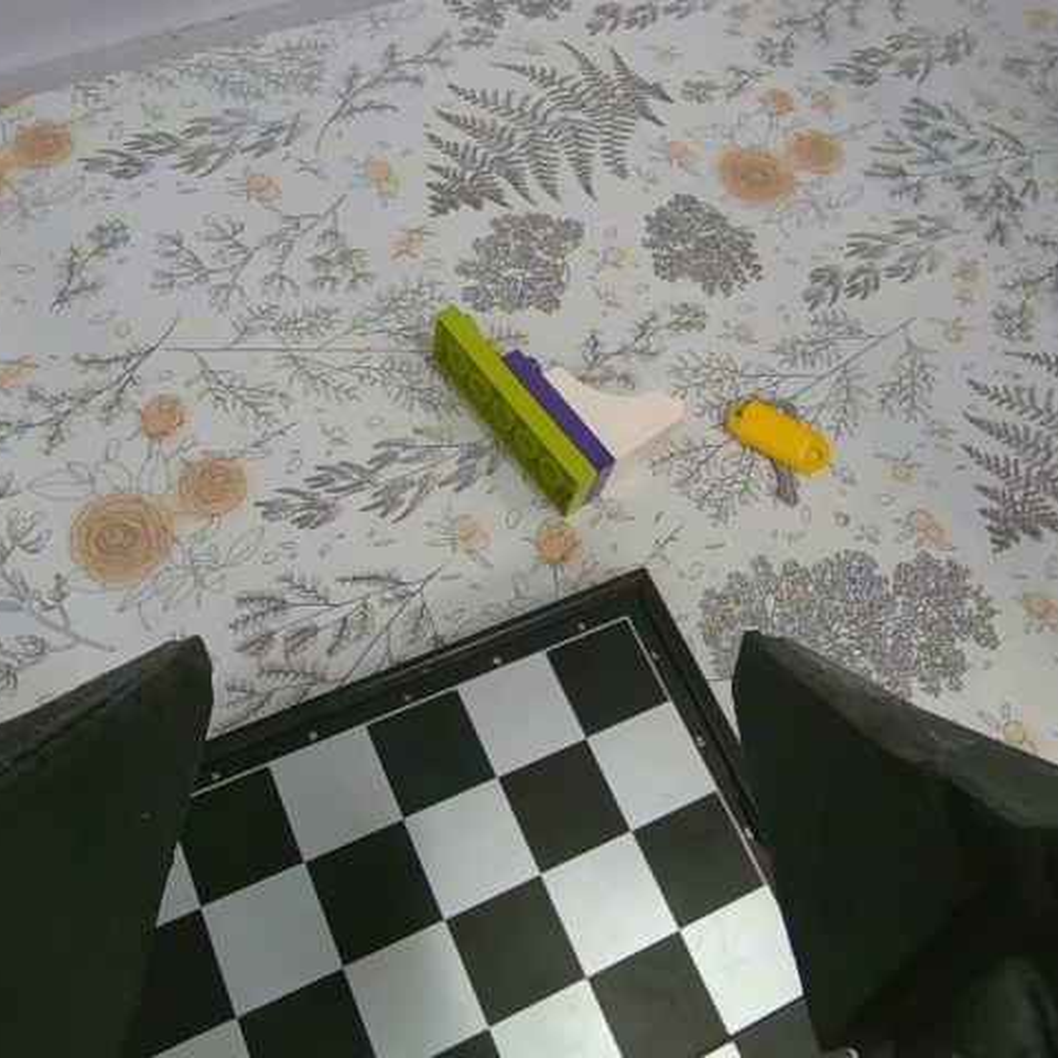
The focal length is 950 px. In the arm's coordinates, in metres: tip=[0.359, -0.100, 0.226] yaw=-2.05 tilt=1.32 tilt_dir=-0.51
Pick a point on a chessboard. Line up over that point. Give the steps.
Chessboard: at (466, 887)
Going straight down, the gripper lands at: (418, 838)
Offset right in the image ~ 0.016 m
Offset up in the image ~ -0.015 m
Image right, in the arm's axes = (cos(yaw), sin(yaw)) = (cos(-2.05), sin(-2.05)) = (-0.461, -0.887)
Image up, in the arm's axes = (-sin(yaw), cos(yaw)) = (0.887, -0.461)
Move = offset right * image right + offset up * image up = 0.016 * (-0.461, -0.887) + (-0.015) * (0.887, -0.461) = (-0.021, -0.007) m
Goal = tip + move = (0.359, -0.100) + (-0.021, -0.007) = (0.338, -0.107) m
Length of the move = sqrt((-0.021)**2 + (-0.007)**2) = 0.022 m
Lined up before the move (within 0.02 m)? 0.022 >= 0.02, so no
